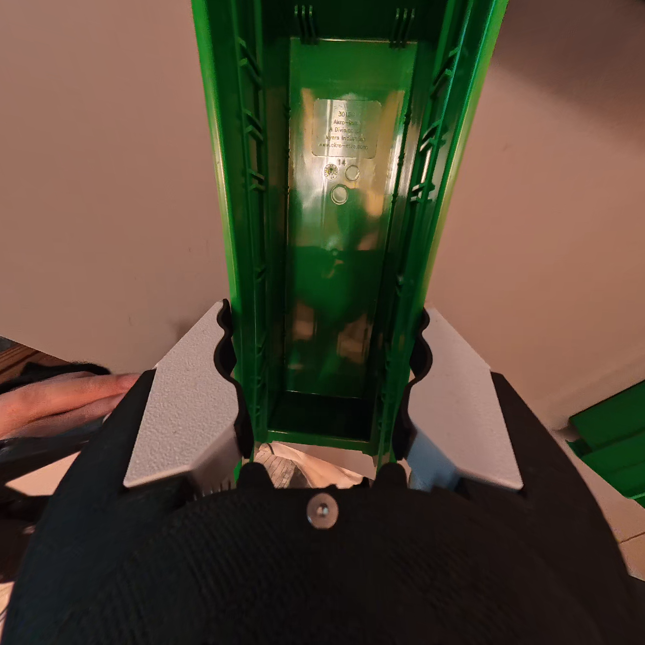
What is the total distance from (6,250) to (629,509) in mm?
959

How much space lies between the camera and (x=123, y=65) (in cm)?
23.4

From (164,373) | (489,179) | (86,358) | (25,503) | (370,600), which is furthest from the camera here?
(86,358)

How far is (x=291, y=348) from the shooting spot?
0.223m

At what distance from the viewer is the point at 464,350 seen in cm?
9.4

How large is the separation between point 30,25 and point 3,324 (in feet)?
1.289

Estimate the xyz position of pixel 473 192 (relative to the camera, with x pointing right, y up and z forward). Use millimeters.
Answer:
(136, 117, 244)

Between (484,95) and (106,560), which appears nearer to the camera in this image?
(106,560)

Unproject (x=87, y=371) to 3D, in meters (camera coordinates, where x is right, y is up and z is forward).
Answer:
(-0.177, -0.037, 0.204)

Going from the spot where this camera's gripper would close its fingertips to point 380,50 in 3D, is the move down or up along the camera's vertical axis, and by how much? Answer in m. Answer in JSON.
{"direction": "up", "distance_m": 0.141}

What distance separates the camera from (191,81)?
0.763ft

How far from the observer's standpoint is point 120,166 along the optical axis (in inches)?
10.83

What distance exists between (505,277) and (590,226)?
76mm

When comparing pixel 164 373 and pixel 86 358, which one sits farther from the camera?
pixel 86 358

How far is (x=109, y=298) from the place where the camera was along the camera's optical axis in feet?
1.180

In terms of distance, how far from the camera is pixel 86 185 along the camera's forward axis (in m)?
0.289

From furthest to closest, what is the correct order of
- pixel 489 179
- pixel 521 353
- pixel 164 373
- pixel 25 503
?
1. pixel 521 353
2. pixel 489 179
3. pixel 25 503
4. pixel 164 373

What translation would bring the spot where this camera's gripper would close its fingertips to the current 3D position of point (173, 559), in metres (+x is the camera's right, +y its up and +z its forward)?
(-0.024, -0.053, -0.109)

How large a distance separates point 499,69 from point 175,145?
0.280 metres

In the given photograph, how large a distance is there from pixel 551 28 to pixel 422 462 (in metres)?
0.302

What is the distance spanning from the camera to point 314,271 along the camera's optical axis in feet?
0.651

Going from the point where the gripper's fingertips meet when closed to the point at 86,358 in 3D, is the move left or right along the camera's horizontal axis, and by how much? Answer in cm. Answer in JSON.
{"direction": "left", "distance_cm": 36.8}

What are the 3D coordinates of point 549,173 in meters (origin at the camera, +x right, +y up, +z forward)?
(0.192, 0.126, 0.229)

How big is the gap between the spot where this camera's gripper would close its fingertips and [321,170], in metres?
0.089

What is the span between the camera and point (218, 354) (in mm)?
94

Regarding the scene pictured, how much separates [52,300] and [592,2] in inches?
24.25

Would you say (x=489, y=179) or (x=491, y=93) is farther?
(x=489, y=179)
